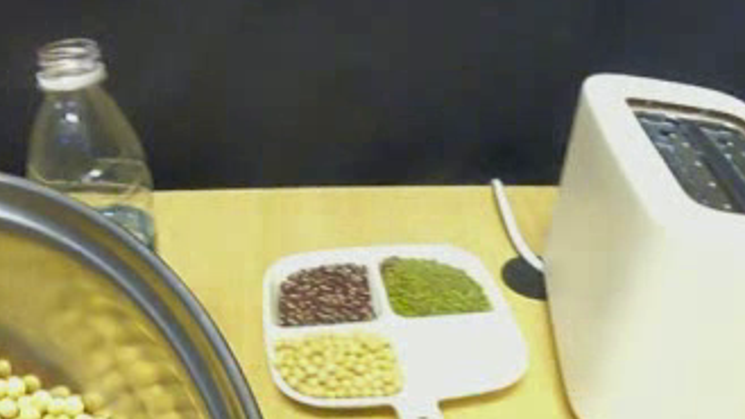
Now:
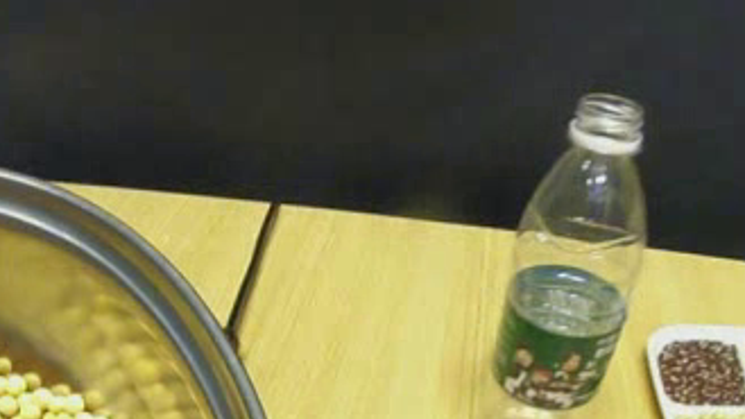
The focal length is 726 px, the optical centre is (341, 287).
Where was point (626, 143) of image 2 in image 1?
[85, 77]
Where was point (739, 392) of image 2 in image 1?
[361, 310]
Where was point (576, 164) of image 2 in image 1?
[52, 106]
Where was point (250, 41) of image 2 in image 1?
out of view
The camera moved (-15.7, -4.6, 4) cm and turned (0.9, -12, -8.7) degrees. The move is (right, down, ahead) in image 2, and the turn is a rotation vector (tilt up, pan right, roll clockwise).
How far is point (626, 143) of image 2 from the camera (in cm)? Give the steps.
Match in image 1: (85, 77)
Lens distortion: too large to triangulate
Estimated depth ≈ 28.7 cm
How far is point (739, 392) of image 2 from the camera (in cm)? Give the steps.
Match in image 1: (361, 310)
Lens distortion: too large to triangulate
Estimated depth ≈ 42.3 cm
